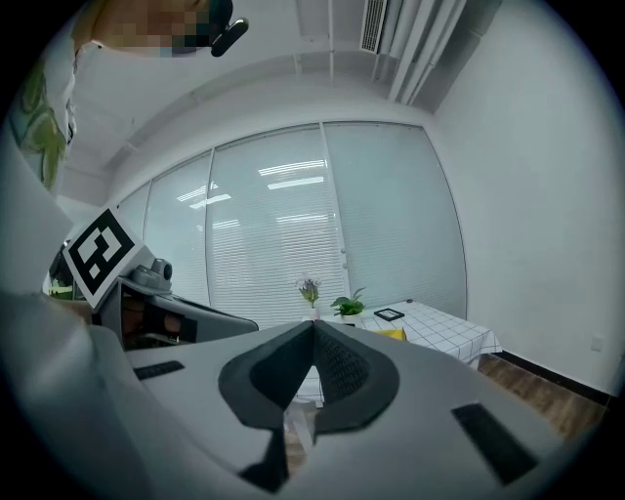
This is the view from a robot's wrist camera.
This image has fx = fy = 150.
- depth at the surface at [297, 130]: 46.0 inches
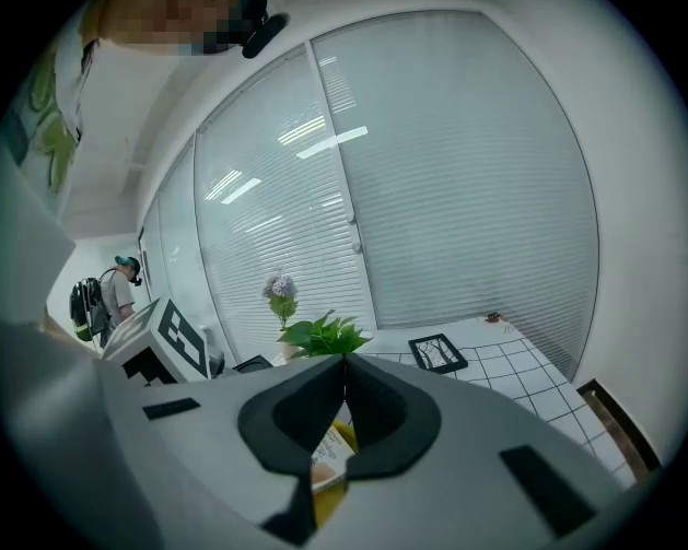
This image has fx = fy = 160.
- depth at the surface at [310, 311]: 28.6 inches
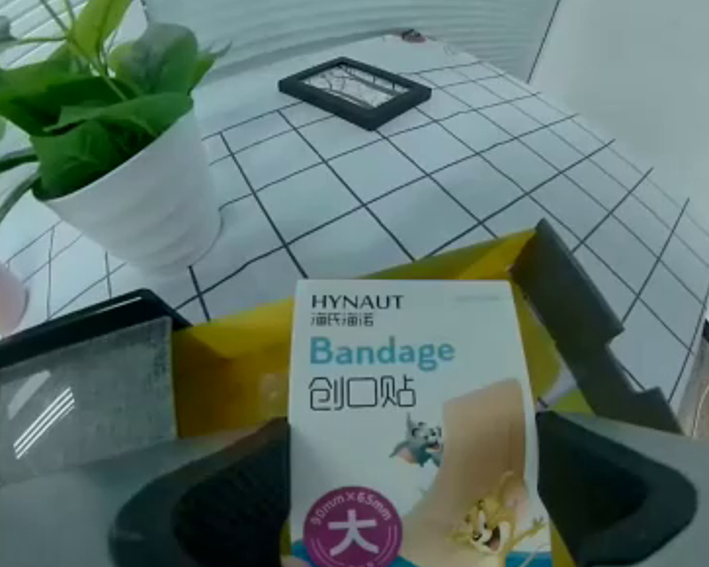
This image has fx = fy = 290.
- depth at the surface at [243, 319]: 5.5 inches
